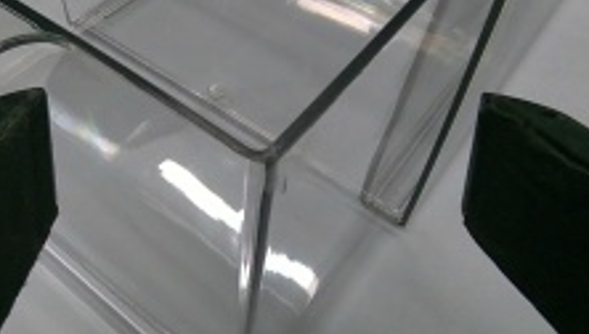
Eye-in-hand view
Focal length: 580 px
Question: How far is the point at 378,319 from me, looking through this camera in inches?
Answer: Relative to the camera, the point at 378,319 sits at a depth of 6.6 inches.

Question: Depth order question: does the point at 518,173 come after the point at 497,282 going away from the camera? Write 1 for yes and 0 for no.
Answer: 0

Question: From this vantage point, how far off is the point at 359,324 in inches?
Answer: From the viewpoint of this photo, the point at 359,324 is 6.6 inches away.

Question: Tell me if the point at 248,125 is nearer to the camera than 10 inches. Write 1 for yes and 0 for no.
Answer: 1

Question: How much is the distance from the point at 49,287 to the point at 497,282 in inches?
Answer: The distance of the point at 49,287 from the point at 497,282 is about 5.1 inches.

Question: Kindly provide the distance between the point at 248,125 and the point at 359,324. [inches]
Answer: As the crow flies, the point at 248,125 to the point at 359,324 is 2.9 inches.

